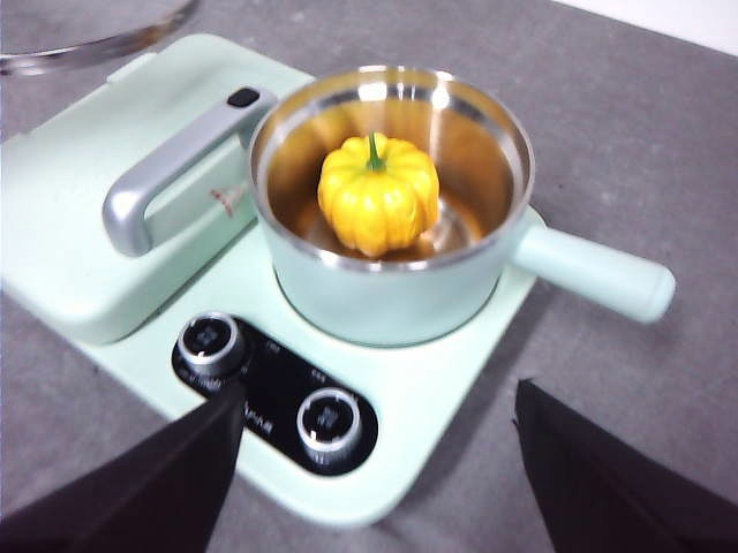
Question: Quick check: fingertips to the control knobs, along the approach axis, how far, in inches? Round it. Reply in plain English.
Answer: Roughly 5 in.

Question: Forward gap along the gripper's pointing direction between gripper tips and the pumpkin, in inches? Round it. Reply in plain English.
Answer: Something like 8 in.

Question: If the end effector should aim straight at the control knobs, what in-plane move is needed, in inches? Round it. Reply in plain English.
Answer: Approximately 1 in to the left and 4 in down.

